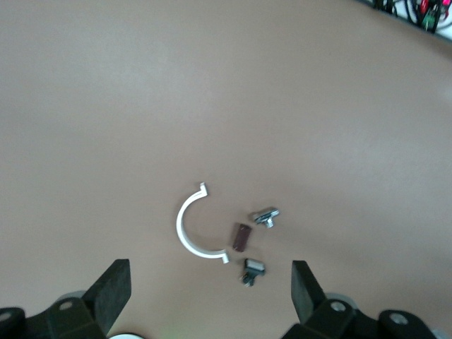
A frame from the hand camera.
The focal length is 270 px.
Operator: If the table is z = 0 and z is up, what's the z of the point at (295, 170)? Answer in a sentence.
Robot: Its height is 0.0 centimeters.
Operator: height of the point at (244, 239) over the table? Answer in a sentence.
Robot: It's 2.5 centimeters up.
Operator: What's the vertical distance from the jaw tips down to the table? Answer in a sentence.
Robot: I'd estimate 47.7 centimeters.
